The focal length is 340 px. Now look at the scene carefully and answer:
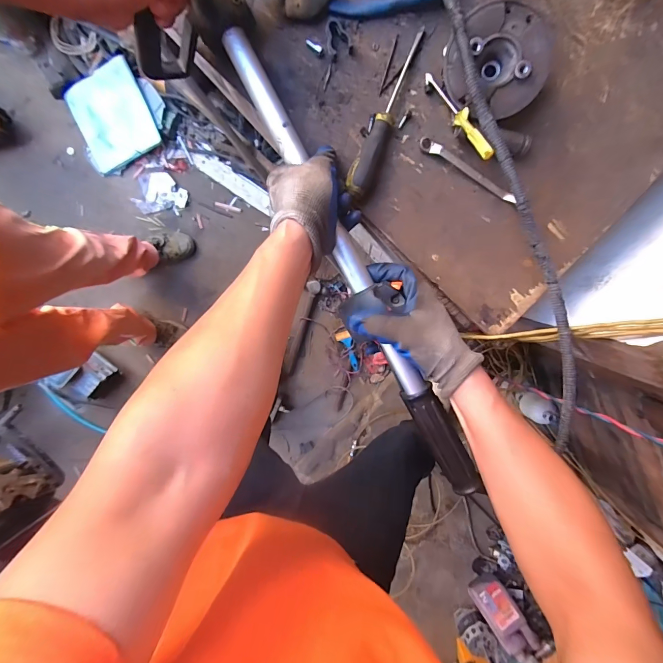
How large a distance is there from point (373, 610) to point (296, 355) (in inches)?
40.51

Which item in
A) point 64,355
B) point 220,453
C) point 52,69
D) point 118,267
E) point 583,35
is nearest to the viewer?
point 220,453

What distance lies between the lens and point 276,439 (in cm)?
131.5

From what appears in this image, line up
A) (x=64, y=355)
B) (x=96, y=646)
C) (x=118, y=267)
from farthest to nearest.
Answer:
(x=118, y=267)
(x=64, y=355)
(x=96, y=646)

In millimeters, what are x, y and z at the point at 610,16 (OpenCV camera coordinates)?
(306, -345, 377)

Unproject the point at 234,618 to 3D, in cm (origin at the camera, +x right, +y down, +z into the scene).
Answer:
(-5.9, 17.4, 20.9)

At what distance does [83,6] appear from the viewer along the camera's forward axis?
10.86 inches

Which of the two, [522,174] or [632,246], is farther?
[632,246]

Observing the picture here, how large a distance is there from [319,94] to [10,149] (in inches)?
53.96

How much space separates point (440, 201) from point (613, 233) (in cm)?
30.7

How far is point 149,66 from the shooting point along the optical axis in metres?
0.38

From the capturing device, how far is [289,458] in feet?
4.34

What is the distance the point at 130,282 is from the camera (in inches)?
50.63

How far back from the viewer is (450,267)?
15.99 inches

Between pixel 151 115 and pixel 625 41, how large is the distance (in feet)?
4.03

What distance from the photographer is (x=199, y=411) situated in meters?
0.22

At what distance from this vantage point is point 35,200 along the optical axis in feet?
3.93

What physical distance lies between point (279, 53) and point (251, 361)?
14.12 inches

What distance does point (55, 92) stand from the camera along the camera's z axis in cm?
109.1

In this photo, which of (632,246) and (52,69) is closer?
(632,246)

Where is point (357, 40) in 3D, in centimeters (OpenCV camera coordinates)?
(2.9, -32.1, 38.0)

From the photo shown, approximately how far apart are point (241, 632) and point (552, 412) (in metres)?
1.04

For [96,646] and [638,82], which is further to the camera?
[638,82]
